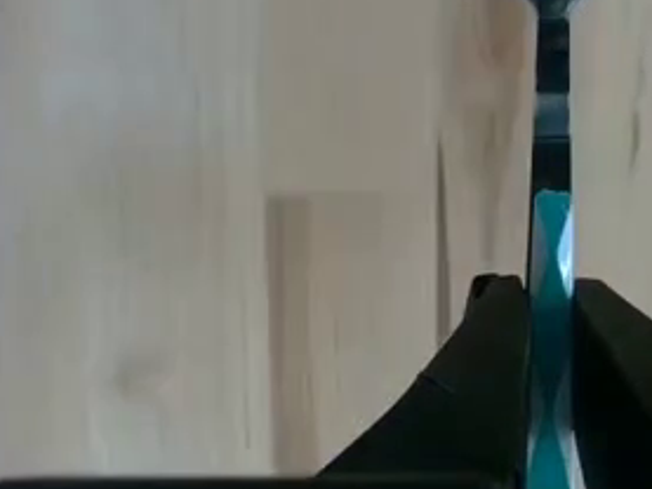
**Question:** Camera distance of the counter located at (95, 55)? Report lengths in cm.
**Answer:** 18.5 cm

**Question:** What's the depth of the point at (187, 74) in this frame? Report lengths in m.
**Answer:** 0.187 m

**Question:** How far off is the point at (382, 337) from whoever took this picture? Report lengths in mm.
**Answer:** 205 mm

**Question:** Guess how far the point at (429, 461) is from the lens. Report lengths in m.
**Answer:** 0.061 m

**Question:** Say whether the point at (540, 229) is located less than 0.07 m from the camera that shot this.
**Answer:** nope

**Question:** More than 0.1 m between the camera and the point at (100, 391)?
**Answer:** yep

